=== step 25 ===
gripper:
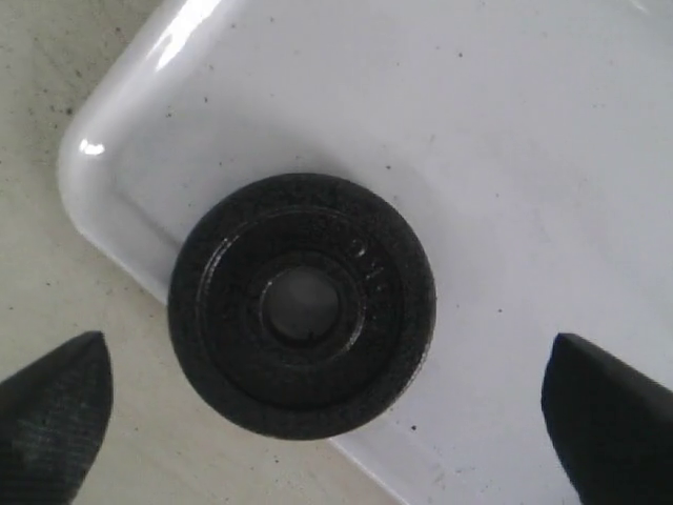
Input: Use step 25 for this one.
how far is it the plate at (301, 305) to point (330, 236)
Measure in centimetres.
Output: 3.0 centimeters.
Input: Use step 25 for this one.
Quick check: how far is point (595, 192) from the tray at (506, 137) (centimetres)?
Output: 3.8 centimeters.
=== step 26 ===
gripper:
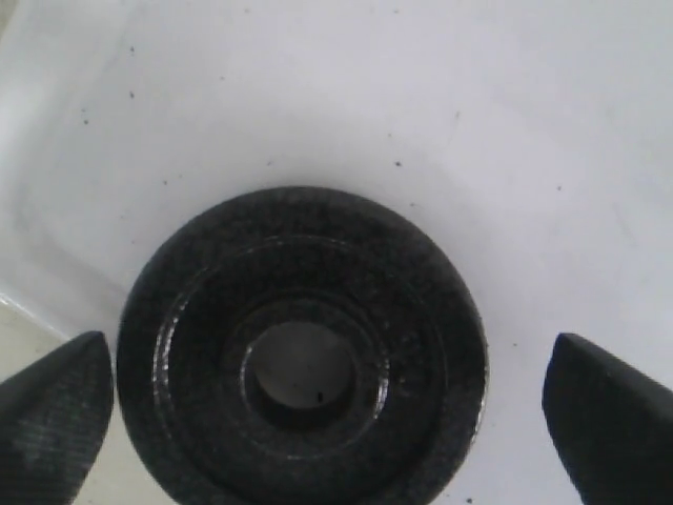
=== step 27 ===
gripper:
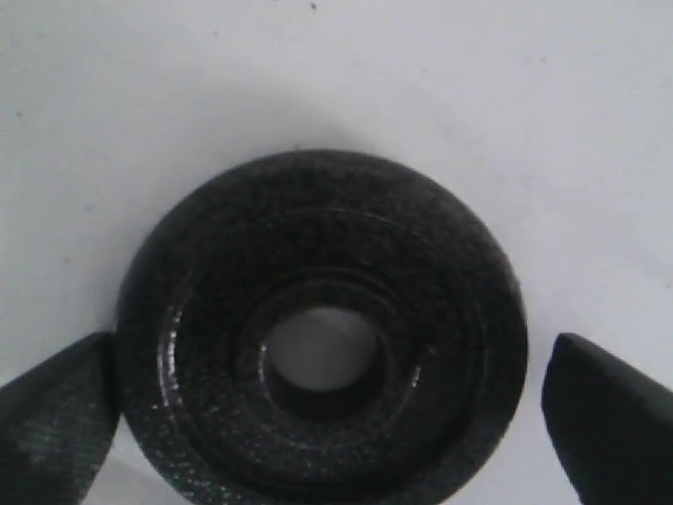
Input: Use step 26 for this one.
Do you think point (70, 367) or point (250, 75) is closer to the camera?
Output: Point (70, 367).
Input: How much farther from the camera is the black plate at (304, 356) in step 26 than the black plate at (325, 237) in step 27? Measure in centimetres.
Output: 3.9 centimeters.
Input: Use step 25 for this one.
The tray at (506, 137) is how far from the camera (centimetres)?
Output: 18.9 centimeters.
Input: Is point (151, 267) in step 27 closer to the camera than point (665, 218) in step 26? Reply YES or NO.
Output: YES.
